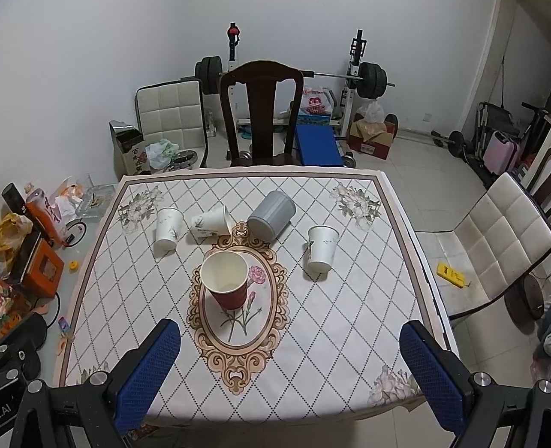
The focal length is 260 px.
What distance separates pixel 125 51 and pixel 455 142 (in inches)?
129.57

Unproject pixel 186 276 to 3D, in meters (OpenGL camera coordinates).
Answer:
(-0.206, -0.118, -0.579)

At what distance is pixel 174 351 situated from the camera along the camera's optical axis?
0.103 meters

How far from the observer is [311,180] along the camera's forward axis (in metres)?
0.816

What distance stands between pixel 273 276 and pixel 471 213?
100.2 centimetres

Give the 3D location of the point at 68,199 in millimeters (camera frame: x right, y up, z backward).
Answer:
(-708, 99, -694)

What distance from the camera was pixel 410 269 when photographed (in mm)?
600

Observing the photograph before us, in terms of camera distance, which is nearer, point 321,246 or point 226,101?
point 321,246

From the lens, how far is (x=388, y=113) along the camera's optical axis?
2.553 meters

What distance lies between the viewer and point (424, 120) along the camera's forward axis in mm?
2597

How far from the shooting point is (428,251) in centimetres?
102.1

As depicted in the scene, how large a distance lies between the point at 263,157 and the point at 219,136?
3.859 feet

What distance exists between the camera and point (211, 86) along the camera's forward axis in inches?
73.13

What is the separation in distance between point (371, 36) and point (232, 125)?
1745 mm

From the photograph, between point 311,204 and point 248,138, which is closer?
point 311,204

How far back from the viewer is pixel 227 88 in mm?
1205

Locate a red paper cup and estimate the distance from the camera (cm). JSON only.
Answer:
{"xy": [226, 277], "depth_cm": 47.9}

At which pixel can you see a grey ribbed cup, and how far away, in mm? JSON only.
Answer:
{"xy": [272, 215], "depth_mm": 609}

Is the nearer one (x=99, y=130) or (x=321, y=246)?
(x=321, y=246)

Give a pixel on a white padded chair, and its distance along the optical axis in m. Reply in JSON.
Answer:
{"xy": [501, 238], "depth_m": 0.802}
